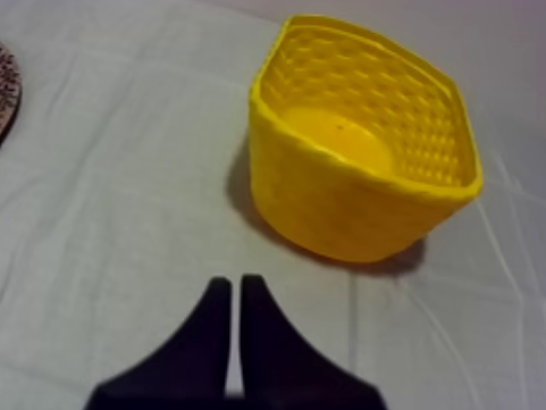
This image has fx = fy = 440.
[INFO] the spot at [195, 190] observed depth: 0.34 m
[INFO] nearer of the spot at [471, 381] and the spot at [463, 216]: the spot at [471, 381]
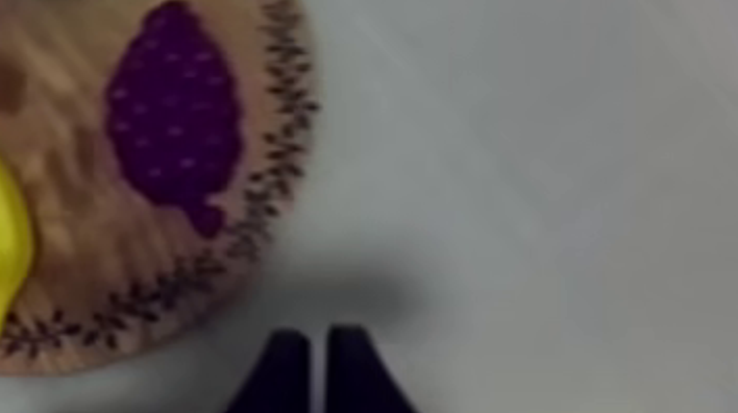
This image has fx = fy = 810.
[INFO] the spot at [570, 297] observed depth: 0.43 m
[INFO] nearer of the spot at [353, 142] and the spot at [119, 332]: the spot at [119, 332]
